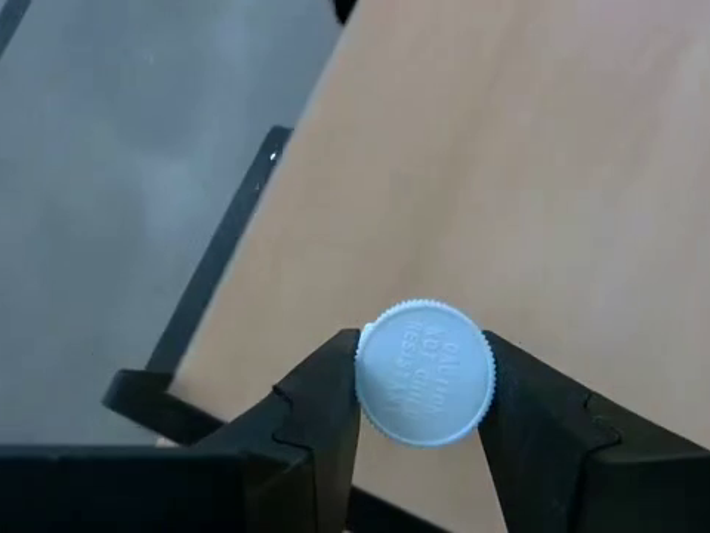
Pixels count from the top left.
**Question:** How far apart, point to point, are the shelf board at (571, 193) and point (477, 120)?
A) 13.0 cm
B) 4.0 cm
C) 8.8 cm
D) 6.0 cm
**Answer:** B) 4.0 cm

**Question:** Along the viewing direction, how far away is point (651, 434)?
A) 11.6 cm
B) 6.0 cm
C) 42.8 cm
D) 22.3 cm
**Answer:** B) 6.0 cm

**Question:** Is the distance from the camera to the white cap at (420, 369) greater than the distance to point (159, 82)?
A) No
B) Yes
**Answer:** A) No

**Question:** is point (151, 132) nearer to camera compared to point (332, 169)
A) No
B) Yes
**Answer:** A) No

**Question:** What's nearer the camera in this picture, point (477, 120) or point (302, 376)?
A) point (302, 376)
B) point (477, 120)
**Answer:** A) point (302, 376)

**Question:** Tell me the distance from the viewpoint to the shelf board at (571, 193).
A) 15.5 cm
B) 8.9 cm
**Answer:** A) 15.5 cm

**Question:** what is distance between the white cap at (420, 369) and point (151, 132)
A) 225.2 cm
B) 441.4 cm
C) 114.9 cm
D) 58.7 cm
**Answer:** C) 114.9 cm

